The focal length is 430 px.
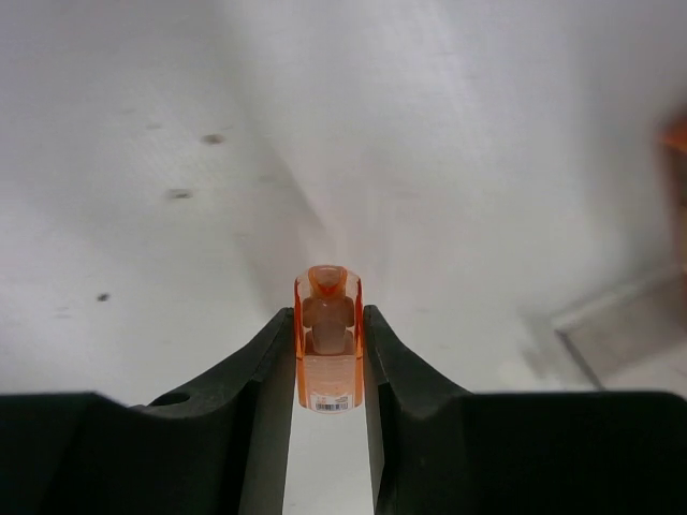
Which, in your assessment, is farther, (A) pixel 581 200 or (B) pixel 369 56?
(A) pixel 581 200

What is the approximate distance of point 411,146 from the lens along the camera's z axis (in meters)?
0.168

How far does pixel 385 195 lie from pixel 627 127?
0.104 metres

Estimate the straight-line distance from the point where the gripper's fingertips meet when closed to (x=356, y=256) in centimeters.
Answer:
5.3

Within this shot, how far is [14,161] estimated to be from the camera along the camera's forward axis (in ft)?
0.499

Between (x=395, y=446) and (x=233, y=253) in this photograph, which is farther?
(x=233, y=253)

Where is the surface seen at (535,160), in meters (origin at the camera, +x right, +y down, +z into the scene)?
(0.080, -0.042, 0.178)

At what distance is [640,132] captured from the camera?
176 mm

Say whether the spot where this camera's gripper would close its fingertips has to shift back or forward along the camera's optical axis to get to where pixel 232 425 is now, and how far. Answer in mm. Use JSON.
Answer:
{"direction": "back", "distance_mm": 86}

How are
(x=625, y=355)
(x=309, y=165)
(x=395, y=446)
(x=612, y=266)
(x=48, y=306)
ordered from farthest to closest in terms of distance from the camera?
1. (x=625, y=355)
2. (x=612, y=266)
3. (x=48, y=306)
4. (x=309, y=165)
5. (x=395, y=446)

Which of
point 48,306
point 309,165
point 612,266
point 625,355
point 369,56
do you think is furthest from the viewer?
point 625,355

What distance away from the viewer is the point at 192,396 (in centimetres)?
7.4

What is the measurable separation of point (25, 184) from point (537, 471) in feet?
0.623

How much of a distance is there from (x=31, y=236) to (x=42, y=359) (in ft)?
0.248

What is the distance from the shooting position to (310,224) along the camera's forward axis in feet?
0.602

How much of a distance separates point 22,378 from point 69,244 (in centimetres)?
9.5

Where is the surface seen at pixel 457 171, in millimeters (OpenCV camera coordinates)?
(47, -37, 177)

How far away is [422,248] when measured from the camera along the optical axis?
199 millimetres

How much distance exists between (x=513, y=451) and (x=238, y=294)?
182 millimetres

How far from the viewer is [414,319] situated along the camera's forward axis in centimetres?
22.5

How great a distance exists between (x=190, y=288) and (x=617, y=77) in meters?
0.198

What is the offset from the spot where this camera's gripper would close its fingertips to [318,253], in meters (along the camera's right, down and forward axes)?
(-0.007, -0.022, 0.044)

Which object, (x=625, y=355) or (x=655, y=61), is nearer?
(x=655, y=61)

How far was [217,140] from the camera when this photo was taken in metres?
0.157

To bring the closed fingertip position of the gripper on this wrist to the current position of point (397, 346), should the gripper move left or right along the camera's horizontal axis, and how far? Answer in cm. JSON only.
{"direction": "right", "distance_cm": 1.8}

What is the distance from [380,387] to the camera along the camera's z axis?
0.259ft

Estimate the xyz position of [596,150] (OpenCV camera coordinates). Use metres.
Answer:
(0.107, -0.047, 0.179)
